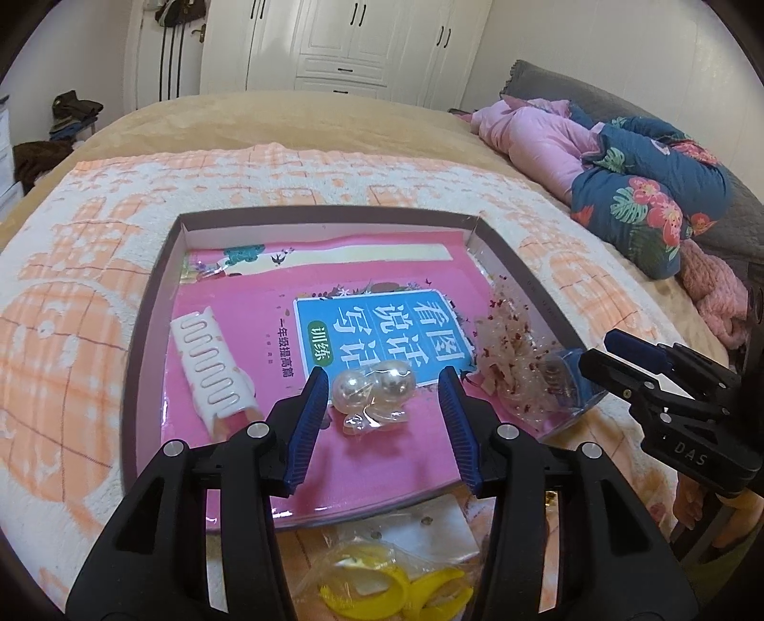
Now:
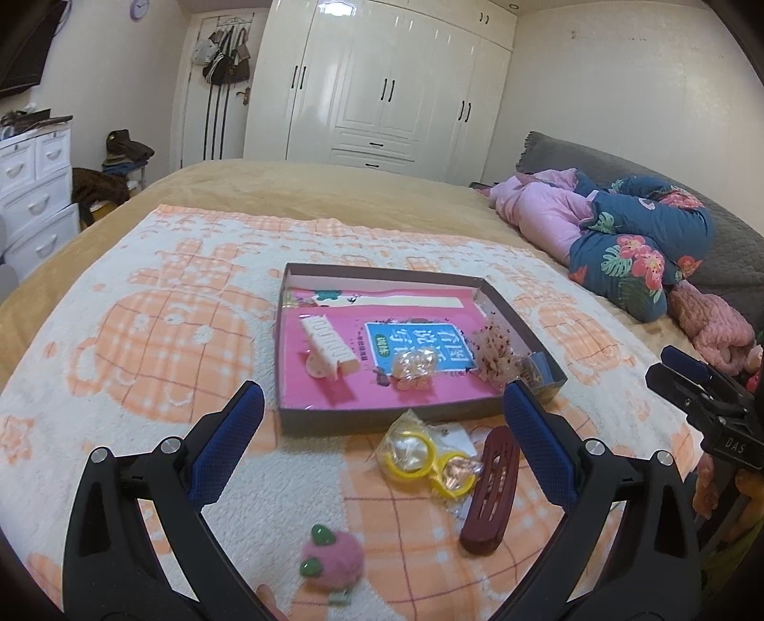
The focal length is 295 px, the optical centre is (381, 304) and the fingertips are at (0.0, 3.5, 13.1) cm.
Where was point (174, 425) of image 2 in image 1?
[50, 504]
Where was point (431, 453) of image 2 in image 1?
[400, 588]
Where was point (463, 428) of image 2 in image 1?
[456, 500]
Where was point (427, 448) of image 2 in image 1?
[392, 582]
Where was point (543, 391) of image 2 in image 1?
[584, 415]
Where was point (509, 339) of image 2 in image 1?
[528, 322]
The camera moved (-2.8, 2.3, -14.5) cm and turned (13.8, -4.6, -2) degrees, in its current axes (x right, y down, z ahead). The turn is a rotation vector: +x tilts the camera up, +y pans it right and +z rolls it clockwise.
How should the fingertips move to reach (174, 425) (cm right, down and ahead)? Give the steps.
In image 1: (50, 504)
Lens distortion: too large to triangulate
Estimated depth ≈ 17.8 cm
Right of the camera ≈ -16.6 cm
Down from the camera ≈ 9.7 cm
Offset = (right, down, depth) - fingertips = (-16.6, 9.7, 17.8) - (0.0, 3.5, 13.1) = (-16.6, 6.2, 4.7) cm
Between the fingers? no
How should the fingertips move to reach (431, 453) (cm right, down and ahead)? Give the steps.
In image 1: (400, 588)
Lens distortion: too large to triangulate
Estimated depth ≈ 19.1 cm
Right of the camera ≈ 3.6 cm
Down from the camera ≈ 10.7 cm
Offset = (right, down, depth) - fingertips = (3.6, 10.7, 19.1) - (0.0, 3.5, 13.1) = (3.6, 7.2, 6.0) cm
Between the fingers? no
